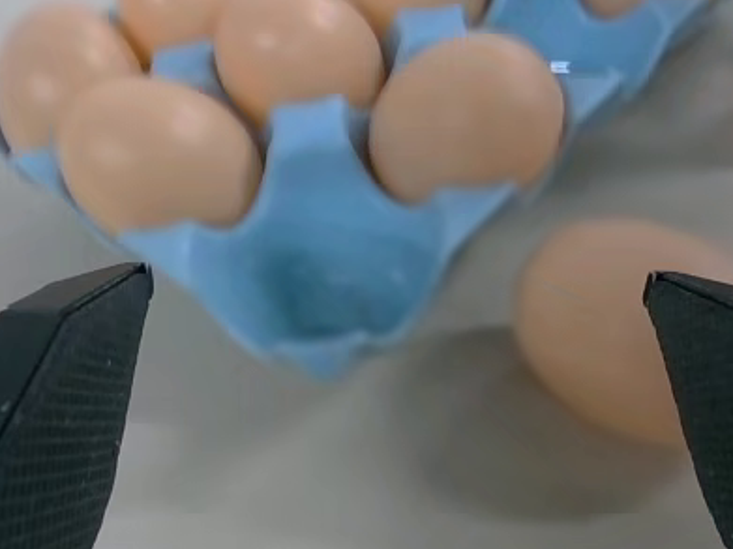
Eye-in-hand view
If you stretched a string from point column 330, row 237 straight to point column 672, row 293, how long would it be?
3.0 inches.

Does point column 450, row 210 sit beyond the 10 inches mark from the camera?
No.

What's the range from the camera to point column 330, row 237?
6.2 inches.

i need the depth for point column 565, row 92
6.4 inches.

